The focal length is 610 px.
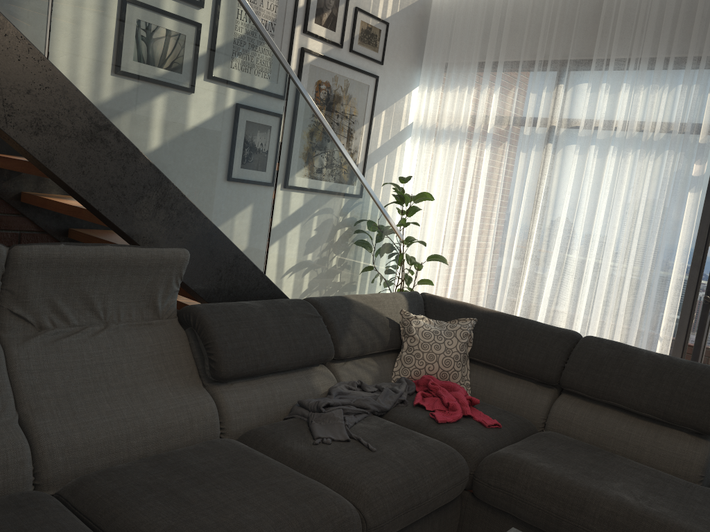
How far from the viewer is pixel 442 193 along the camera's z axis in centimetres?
511

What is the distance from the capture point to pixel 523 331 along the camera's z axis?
3.04 metres

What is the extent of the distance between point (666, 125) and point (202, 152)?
320cm

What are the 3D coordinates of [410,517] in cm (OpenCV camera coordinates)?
(18, 81, 197)

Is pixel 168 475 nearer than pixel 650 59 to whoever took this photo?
Yes

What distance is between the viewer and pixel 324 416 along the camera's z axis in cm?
227

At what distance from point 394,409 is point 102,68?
173cm

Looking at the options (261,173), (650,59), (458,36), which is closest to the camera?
(261,173)

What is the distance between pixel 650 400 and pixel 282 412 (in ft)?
5.02

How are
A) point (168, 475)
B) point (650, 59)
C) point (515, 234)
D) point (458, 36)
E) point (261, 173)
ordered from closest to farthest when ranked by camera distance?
1. point (168, 475)
2. point (261, 173)
3. point (650, 59)
4. point (515, 234)
5. point (458, 36)

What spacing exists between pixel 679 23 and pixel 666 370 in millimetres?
2564

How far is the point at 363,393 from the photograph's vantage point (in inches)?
105

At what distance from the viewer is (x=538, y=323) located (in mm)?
3082

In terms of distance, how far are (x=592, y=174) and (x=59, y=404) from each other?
372cm

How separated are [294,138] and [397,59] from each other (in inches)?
103

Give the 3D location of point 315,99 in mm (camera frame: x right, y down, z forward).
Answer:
(-290, -1213, 4474)

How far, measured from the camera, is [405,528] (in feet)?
6.70

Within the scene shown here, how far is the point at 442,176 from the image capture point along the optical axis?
16.9 ft

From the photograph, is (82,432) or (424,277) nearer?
(82,432)

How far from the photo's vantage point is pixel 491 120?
4.82 meters

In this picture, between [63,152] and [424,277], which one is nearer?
[63,152]

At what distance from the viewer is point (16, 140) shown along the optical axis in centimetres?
192

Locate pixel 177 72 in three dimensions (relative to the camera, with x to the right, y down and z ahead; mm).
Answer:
(-677, -737, 2340)
